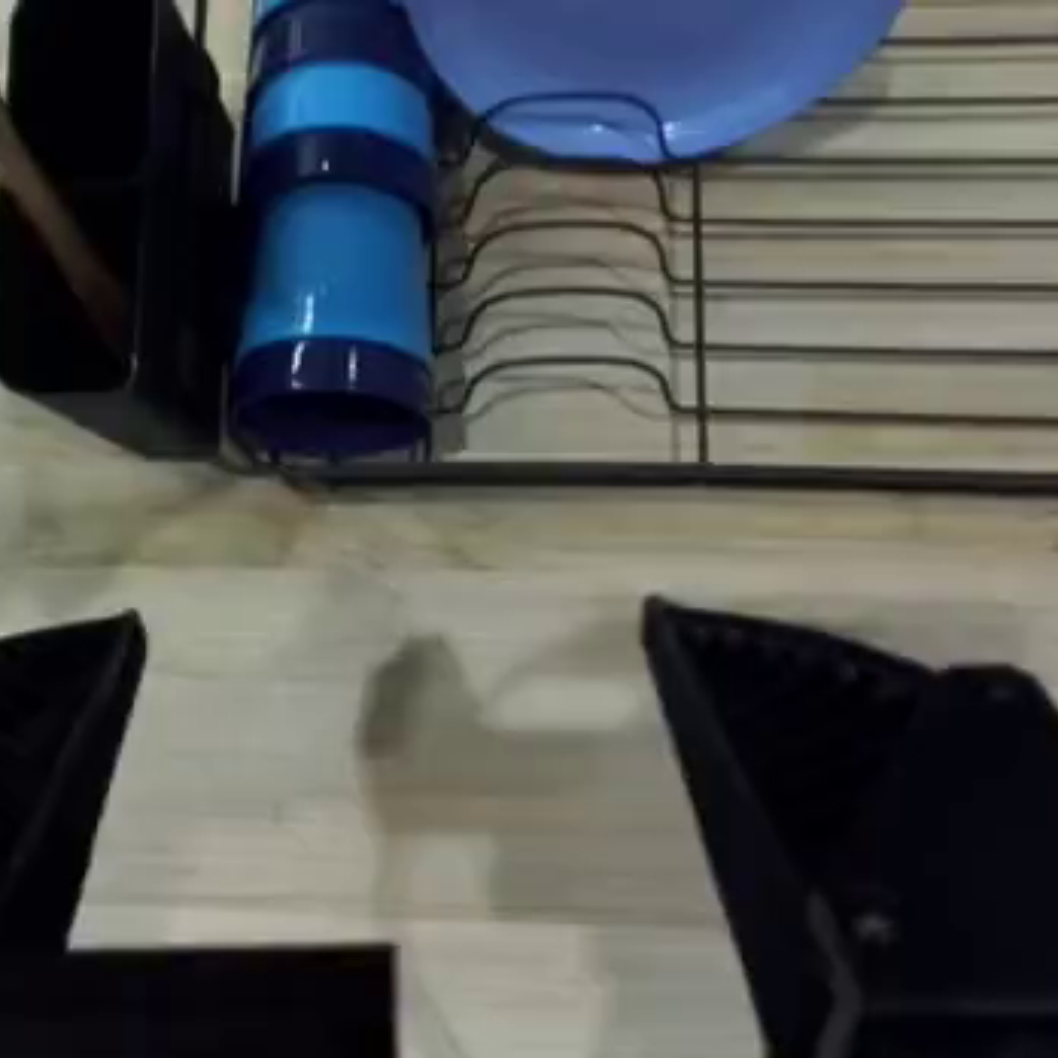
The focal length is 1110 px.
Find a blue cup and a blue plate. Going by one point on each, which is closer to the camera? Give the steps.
Blue cup: at (335, 375), depth ≈ 37.7 cm
Blue plate: at (639, 80), depth ≈ 44.1 cm
Compare the depths: 37.7 < 44.1
Closer: blue cup
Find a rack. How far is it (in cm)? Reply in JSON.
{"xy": [962, 293], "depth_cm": 45.5}
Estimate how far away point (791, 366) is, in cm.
45.6
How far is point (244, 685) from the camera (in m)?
0.456
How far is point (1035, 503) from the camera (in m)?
0.436
